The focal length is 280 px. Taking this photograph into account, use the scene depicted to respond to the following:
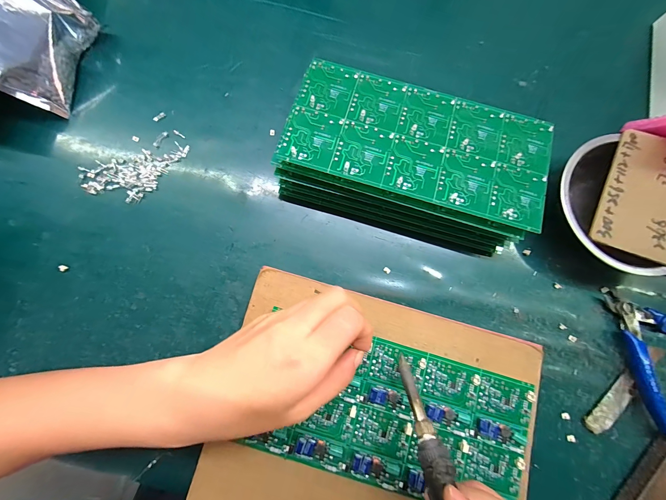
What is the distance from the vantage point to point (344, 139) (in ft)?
0.798

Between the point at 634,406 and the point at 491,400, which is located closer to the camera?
the point at 491,400

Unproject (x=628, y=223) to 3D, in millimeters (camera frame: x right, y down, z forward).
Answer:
(260, -23, 251)

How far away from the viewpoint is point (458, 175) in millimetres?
241

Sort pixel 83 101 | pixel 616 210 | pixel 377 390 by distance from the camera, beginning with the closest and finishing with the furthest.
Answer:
1. pixel 377 390
2. pixel 616 210
3. pixel 83 101

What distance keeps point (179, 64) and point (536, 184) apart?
37.9cm

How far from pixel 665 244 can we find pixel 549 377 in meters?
0.150

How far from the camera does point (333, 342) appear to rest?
16.7 cm

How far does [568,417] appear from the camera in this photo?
0.255 meters

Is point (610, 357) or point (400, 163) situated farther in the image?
point (610, 357)

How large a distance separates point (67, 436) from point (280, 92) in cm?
32.8

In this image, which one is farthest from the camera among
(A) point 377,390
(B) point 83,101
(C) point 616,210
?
(B) point 83,101

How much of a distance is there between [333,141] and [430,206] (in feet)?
0.329

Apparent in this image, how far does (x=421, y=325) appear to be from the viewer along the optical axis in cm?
25.2

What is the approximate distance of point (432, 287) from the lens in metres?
0.272

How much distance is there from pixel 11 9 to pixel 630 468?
0.684 m

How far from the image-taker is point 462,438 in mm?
224

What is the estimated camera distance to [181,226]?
27.8cm

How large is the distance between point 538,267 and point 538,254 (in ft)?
0.042

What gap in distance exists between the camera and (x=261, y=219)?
0.283m

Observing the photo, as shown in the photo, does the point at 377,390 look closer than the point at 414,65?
Yes

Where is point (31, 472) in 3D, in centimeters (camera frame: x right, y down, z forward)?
(-91.5, 67.2, 86.2)

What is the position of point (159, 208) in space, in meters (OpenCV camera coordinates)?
(-0.172, -0.041, 0.281)
